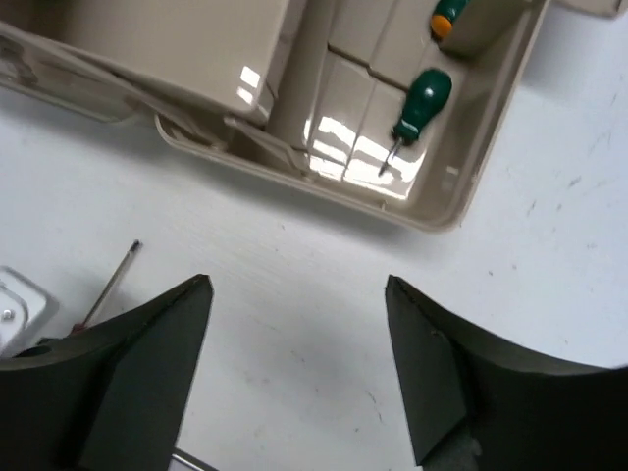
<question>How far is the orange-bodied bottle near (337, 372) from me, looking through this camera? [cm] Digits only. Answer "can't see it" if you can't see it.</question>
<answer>can't see it</answer>
<question>Given 10 centimeters, is the toolbox near (492, 146) nearer the camera than that? Answer "can't see it" if you can't see it.</question>
<answer>No</answer>
